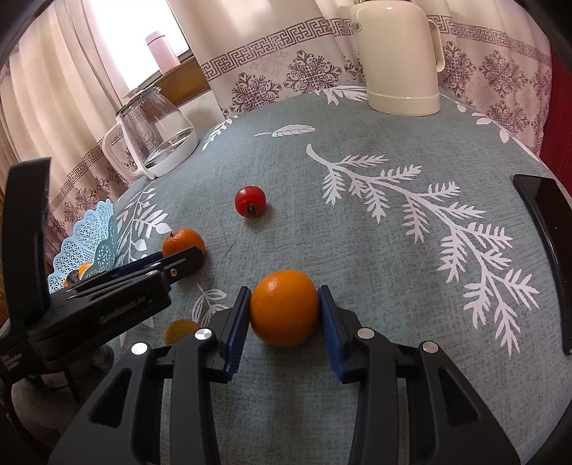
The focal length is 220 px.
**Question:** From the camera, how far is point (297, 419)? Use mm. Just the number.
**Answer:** 84

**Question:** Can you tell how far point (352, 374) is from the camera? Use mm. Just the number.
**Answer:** 62

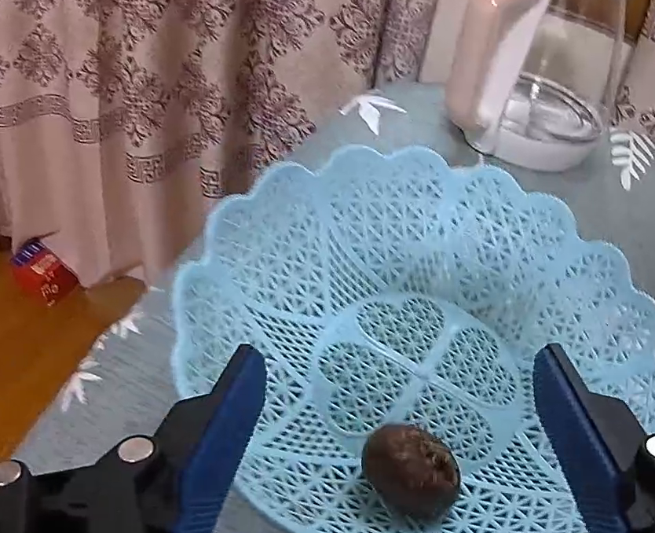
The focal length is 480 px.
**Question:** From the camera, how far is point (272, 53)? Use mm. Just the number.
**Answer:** 630

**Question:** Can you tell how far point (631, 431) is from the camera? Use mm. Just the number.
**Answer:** 74

